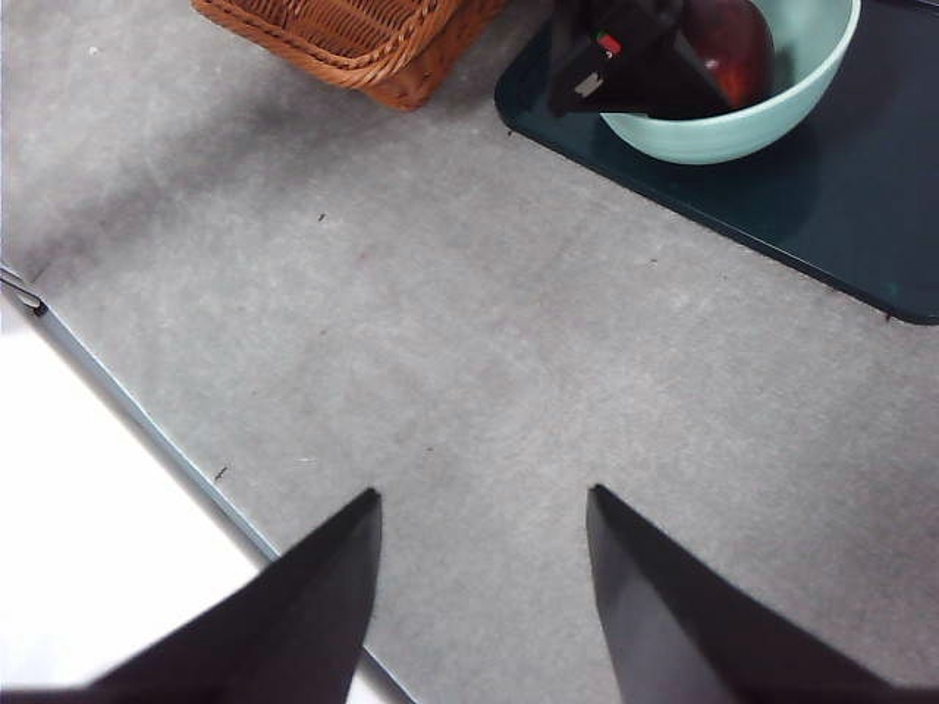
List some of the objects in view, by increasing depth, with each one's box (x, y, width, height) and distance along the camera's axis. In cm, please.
1. light green bowl: [602, 0, 259, 164], 30.1 cm
2. black tray: [496, 0, 443, 324], 30.6 cm
3. brown wicker basket: [192, 0, 314, 110], 34.3 cm

